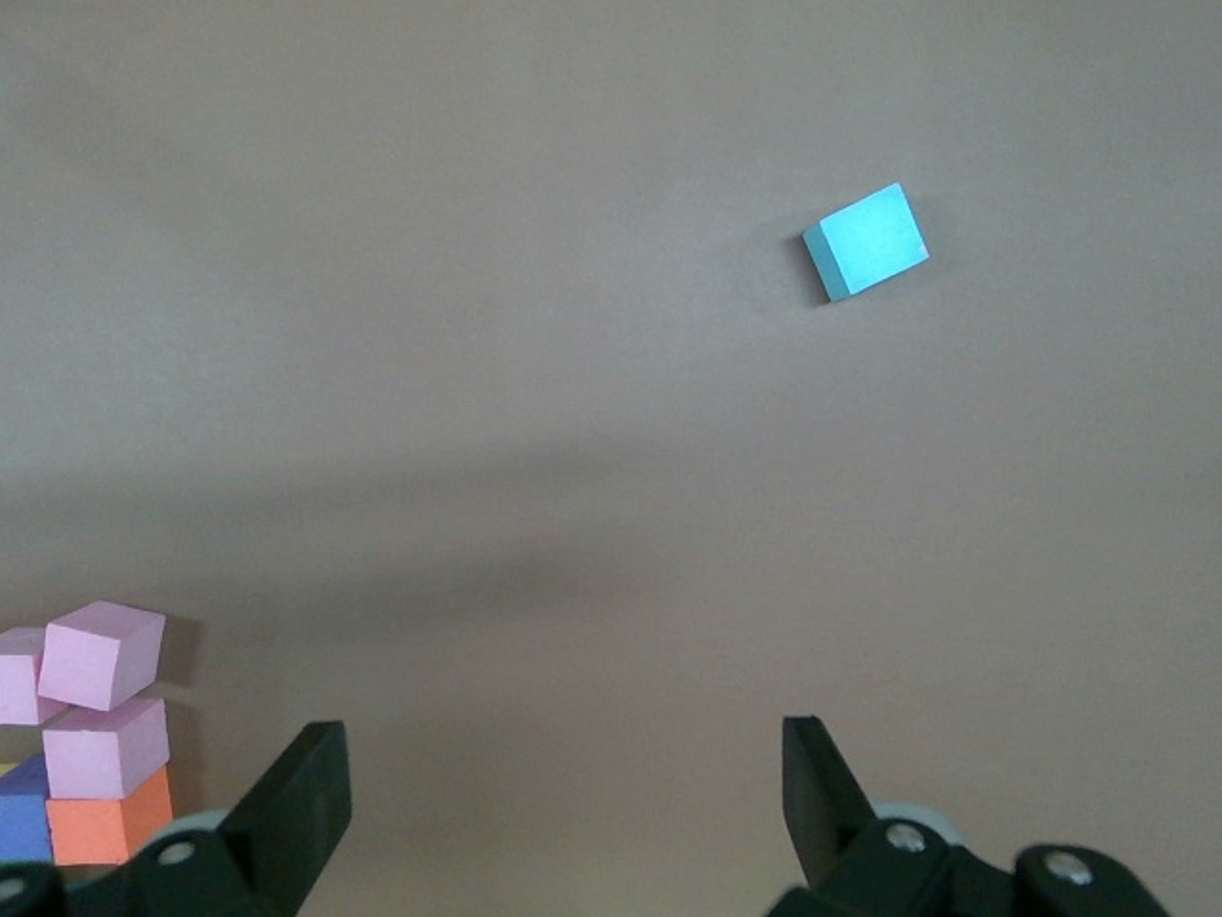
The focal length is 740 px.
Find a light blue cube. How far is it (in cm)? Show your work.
Pixel: (867, 239)
Endpoints: (847, 206), (884, 280)
Span in the image = sqrt((884 - 847)^2 + (280 - 206)^2) = 83 px
Physical span ≈ 5.8 cm
Distance = focal length * physical span / span in the image = 740 * 5.8 / 83 = 51.7 cm
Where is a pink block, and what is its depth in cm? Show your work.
Pixel: (104, 648)
Endpoints: (92, 707), (109, 601)
Span in the image = sqrt((109 - 92)^2 + (707 - 601)^2) = 107 px
Physical span ≈ 9.0 cm
Distance = focal length * physical span / span in the image = 740 * 9.0 / 107 = 62.2 cm
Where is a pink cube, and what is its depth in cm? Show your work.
Pixel: (31, 705)
Endpoints: (33, 627), (33, 725)
Span in the image = 725 - 627 = 98 px
Physical span ≈ 8.3 cm
Distance = focal length * physical span / span in the image = 740 * 8.3 / 98 = 62.7 cm
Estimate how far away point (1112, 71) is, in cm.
55.3
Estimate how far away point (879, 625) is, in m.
0.62
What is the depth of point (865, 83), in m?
0.56
